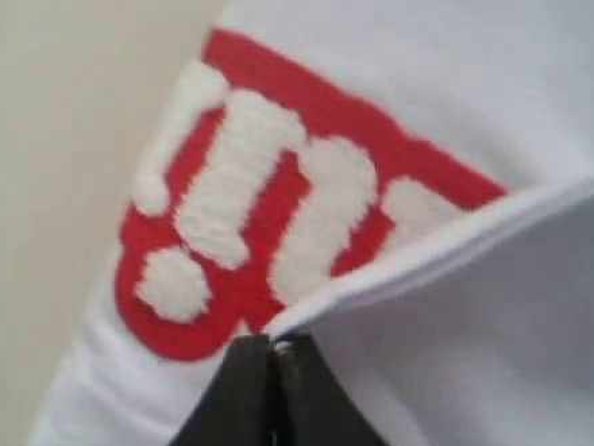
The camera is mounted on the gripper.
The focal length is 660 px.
From the camera's point of view, is the spot at 27,423 or the spot at 500,437 farther away? -> spot at 27,423
Please report the distance between the lens and the spot at 193,237. In cm, please. Leave out the unit. -> 17.5
Estimate, in the real 3D scene, the distance from the spot at 505,92 to the spot at 382,289. In cm, please. Leave out the unit. -> 6.3
depth from camera for the spot at 505,92
In cm, please. Leave out the unit. -> 17.9
Work out how far the spot at 382,289 is from the camera's viewpoint. In cm, please. Leave out the unit. -> 16.2
